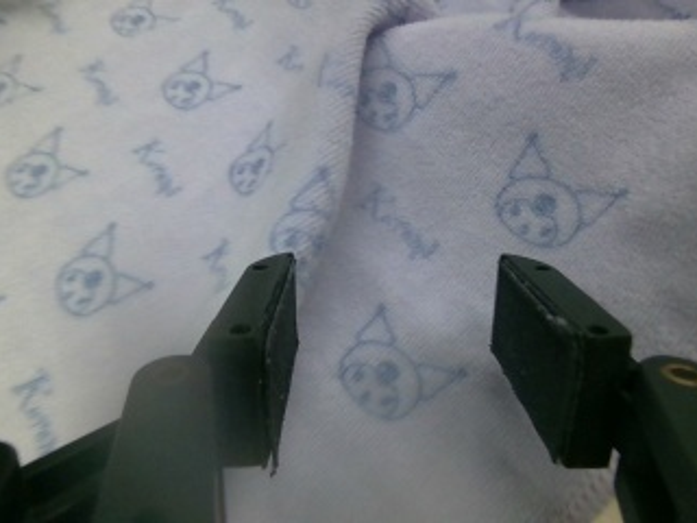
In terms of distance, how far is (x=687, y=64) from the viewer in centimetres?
11.7

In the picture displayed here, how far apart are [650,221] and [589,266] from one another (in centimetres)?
1.8

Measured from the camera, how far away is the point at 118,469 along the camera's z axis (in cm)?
5.3

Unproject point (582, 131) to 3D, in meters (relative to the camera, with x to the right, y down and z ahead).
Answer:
(0.066, -0.036, 0.131)

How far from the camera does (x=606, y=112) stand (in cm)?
12.8

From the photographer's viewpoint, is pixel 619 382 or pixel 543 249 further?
pixel 543 249

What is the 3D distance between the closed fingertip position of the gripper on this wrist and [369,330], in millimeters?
20

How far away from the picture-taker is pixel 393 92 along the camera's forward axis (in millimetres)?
168

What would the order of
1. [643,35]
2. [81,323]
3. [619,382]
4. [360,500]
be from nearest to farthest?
[619,382], [360,500], [643,35], [81,323]

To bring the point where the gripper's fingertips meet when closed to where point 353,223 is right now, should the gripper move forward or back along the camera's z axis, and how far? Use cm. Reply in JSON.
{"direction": "forward", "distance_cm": 4.7}

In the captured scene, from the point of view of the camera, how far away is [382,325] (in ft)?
0.416

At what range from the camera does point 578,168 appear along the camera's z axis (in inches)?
5.10

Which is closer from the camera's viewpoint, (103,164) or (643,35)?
(643,35)

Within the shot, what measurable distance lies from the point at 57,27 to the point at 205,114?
9.6 centimetres

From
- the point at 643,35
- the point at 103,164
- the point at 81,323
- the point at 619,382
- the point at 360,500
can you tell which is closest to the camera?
the point at 619,382

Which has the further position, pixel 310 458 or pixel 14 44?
pixel 14 44

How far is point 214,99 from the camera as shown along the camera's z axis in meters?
0.193

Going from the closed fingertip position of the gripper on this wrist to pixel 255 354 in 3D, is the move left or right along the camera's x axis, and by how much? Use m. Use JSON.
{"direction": "left", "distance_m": 0.024}

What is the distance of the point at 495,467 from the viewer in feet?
0.327

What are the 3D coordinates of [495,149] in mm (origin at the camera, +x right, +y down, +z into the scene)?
(45, -35, 145)

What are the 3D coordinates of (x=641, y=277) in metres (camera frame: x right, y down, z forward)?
(0.070, 0.004, 0.112)

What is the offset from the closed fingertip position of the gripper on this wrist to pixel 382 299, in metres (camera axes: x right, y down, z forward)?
(-0.001, 0.004, 0.021)

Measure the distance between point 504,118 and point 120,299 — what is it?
0.443ft

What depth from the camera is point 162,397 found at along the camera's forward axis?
0.064 meters

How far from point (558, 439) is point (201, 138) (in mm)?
163

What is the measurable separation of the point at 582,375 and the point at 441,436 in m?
0.044
